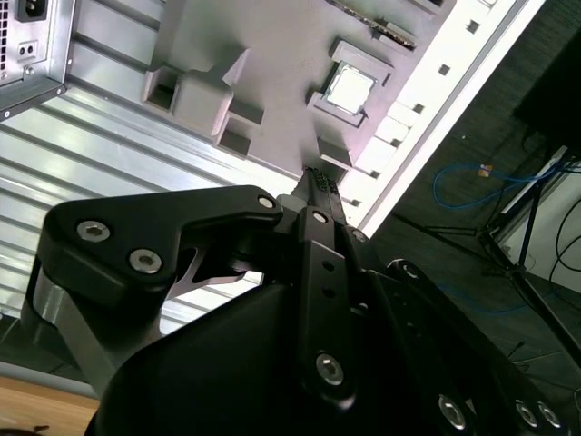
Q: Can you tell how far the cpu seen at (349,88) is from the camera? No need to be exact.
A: 32 cm
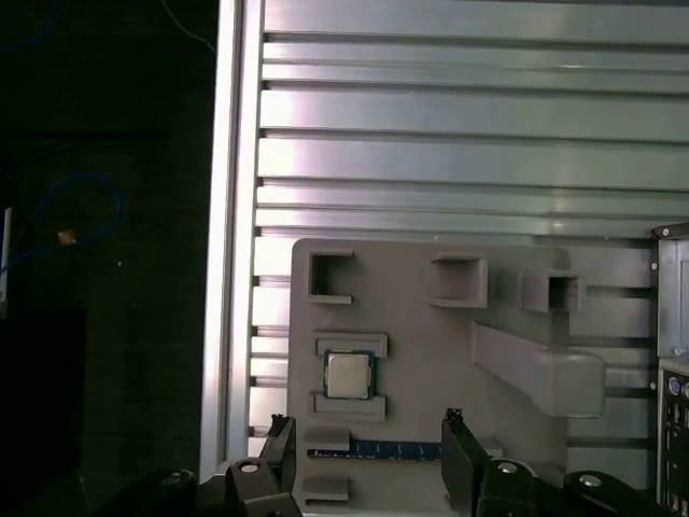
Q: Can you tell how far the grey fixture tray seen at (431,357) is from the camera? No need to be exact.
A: 33 cm
